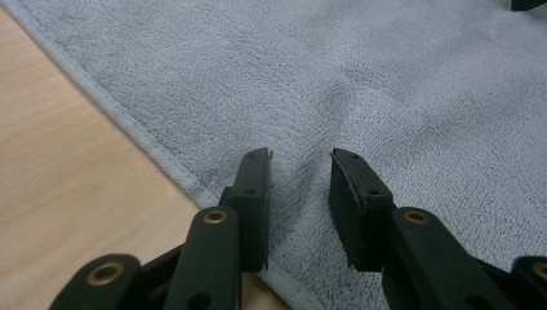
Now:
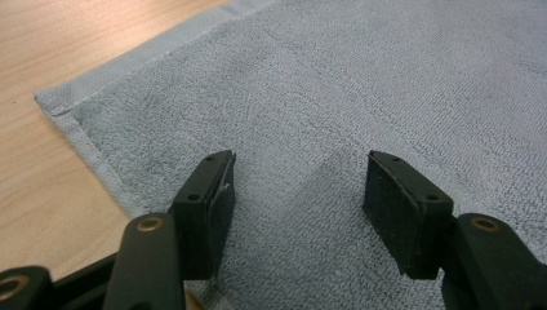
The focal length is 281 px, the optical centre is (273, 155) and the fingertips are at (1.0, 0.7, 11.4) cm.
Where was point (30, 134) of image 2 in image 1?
[75, 119]
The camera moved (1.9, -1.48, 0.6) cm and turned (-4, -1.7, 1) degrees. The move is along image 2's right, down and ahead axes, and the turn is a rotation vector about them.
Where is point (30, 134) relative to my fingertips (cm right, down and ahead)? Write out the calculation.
Same point in image 1: (75, 119)
Lens distortion: small
With the camera's turn undone = (75, 119) rotated by (4, 1.7, -1) degrees = (84, 103)
Shift in x = 84 − 30 = 54 px
Pixels from centre = 84 − 273 = -189 px
Depth = (focal length × move right − pixels from centre × move ahead) / shift = (281 × 1.9 − (-189) × 0.6) / 54 = (533.9 − (-113.4)) / 54 = 647.3 / 54 = 12.0 cm
Right of the camera = (x − centre x) × depth / focal length = (30 − 273) × 12.0 / 281 = -10.4 cm
Down from the camera = (y − centre y) × depth / focal length = (134 − 155) × 12.0 / 281 = -0.9 cm
From the fingertips = (right, down, depth) − fingertips = (-10.4, -0.9, 12.0) − (1.0, 0.7, 11.4) = (-11.4, -1.6, 0.6) cm
Between the fingers? no
